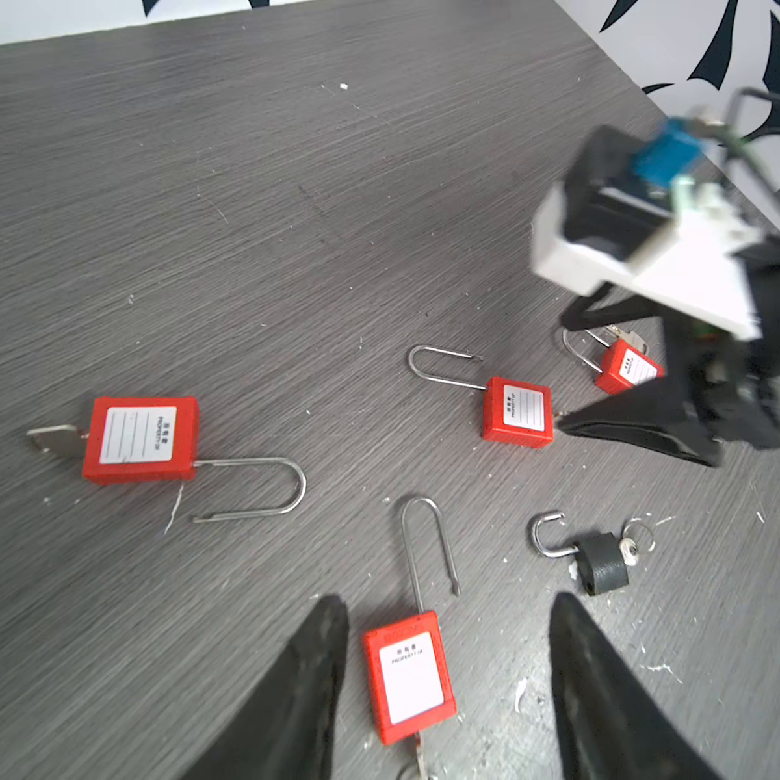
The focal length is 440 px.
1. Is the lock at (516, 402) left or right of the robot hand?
Right
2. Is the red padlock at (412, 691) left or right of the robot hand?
Left
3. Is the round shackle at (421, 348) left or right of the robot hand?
Left
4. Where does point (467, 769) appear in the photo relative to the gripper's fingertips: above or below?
Below
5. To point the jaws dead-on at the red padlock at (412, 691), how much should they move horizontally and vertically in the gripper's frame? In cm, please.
1.4 cm left, then 14.1 cm down
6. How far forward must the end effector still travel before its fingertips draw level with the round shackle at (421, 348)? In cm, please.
Roughly 23.0 cm
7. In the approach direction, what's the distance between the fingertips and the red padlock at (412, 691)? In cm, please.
Roughly 6.5 cm
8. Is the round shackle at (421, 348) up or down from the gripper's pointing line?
Down
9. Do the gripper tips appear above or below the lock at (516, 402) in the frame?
Below
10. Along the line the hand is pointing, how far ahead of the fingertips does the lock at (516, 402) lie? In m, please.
Roughly 0.200 m
